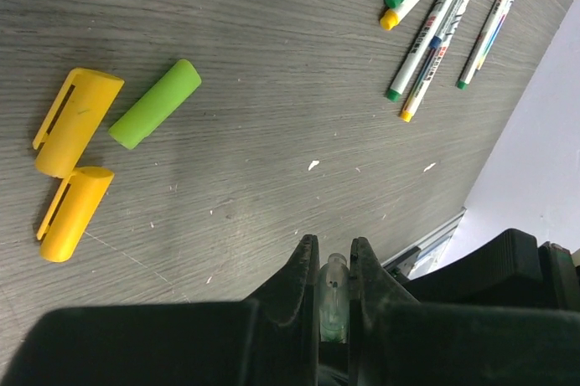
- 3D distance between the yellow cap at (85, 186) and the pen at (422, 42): 24 centimeters.
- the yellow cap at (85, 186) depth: 14 centimeters.
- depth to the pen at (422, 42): 27 centimeters.
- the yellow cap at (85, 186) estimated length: 4 centimeters.
